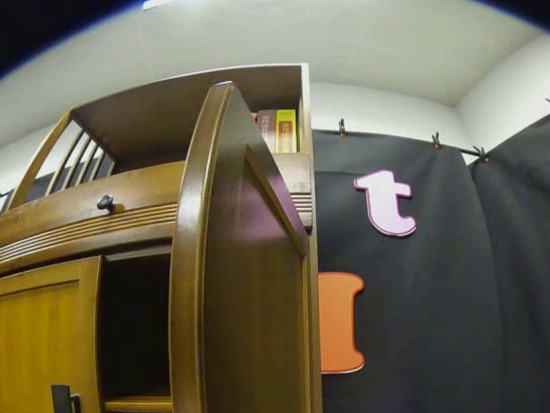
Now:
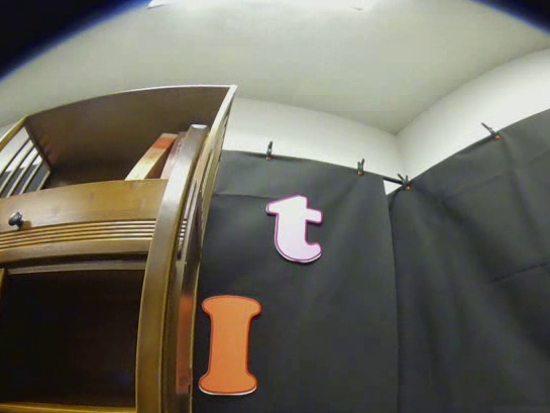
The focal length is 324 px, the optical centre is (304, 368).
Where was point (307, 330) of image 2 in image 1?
[412, 305]
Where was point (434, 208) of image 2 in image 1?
[519, 179]
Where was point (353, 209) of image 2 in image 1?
[439, 182]
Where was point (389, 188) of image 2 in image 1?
[467, 160]
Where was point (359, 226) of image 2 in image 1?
[448, 199]
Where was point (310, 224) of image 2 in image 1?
[401, 198]
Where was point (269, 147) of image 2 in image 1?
[341, 124]
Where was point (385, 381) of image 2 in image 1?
[490, 355]
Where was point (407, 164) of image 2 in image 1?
[475, 136]
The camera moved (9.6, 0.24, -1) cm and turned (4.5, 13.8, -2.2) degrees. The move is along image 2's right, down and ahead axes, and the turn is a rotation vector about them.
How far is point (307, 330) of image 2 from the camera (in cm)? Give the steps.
Same point in image 1: (412, 305)
Lens distortion: too large to triangulate
Depth ≈ 102.8 cm
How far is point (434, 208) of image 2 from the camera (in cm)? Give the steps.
Same point in image 1: (519, 179)
Lens distortion: too large to triangulate
Depth ≈ 95.7 cm
